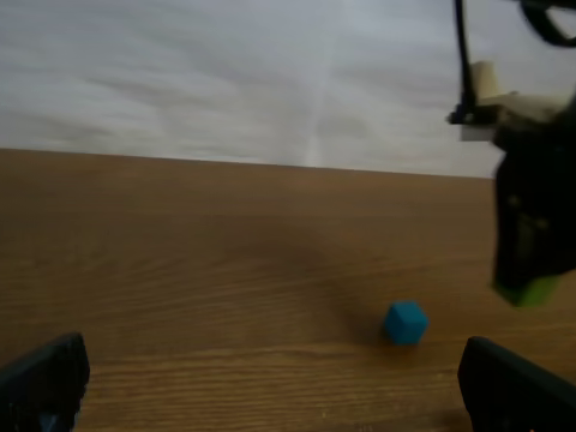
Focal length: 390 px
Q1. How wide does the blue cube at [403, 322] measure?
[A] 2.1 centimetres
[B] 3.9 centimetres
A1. B

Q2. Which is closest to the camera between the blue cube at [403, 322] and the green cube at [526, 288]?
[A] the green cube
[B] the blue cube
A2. A

